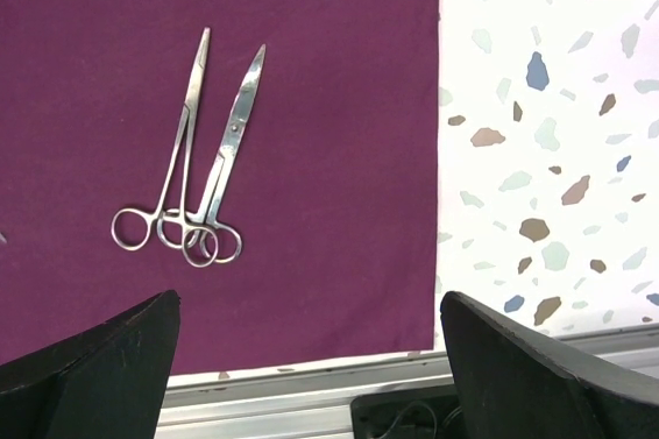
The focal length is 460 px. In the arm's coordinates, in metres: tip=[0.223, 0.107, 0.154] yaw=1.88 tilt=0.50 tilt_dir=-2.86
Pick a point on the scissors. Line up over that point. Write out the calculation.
Scissors: at (241, 110)
Spot straight below the gripper: (309, 190)
Gap right in the image ≈ -0.038 m
Gap up in the image ≈ 0.048 m
Image right, in the arm's axes = (cos(yaw), sin(yaw)) = (cos(1.88), sin(1.88)) = (-0.304, 0.953)
Image up, in the arm's axes = (-sin(yaw), cos(yaw)) = (-0.953, -0.304)
Move = gap right * image right + gap up * image up = -0.038 * (-0.304, 0.953) + 0.048 * (-0.953, -0.304) = (-0.034, -0.051) m
Goal = tip + move = (0.223, 0.107) + (-0.034, -0.051) = (0.189, 0.056) m
Length of the move = sqrt((-0.034)^2 + (-0.051)^2) = 0.061 m
Lined up to begin with (within 0.02 m)? 0.061 >= 0.02, so no
